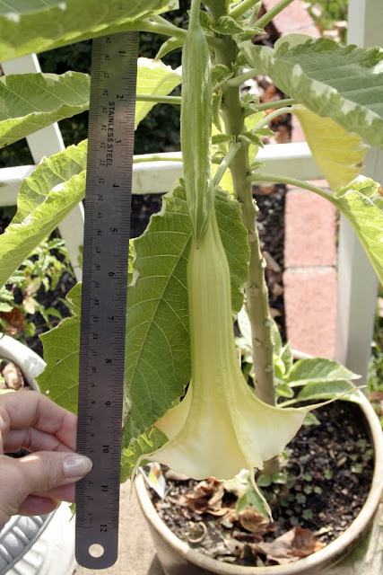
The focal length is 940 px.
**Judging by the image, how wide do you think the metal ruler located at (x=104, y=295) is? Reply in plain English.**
About 1.0 inches, judging by the image.

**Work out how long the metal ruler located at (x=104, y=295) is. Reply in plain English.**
Approximately 12.5 inches.

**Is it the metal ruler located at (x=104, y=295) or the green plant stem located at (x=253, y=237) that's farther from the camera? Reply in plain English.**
The green plant stem lies farther out.

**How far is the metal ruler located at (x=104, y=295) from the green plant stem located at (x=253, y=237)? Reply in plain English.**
roughly 5.3 inches

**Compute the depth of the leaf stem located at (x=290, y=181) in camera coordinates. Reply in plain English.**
Close to 25.4 inches.

